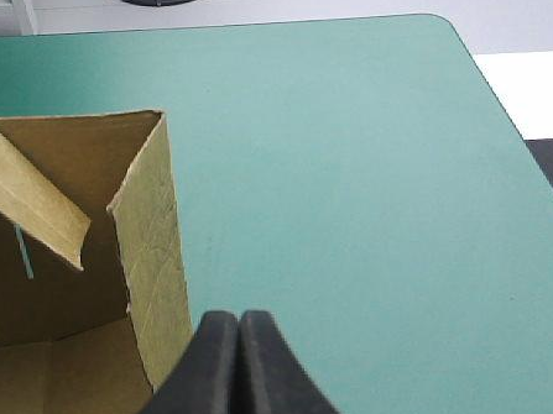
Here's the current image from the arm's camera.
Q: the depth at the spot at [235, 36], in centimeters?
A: 74.6 centimeters
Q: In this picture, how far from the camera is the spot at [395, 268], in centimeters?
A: 50.0 centimeters
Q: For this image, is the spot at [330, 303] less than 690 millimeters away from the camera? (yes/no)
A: yes
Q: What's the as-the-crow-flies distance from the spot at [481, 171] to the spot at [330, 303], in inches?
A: 8.3 inches
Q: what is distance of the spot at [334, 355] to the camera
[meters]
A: 0.444 meters
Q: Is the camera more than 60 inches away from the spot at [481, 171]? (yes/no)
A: no
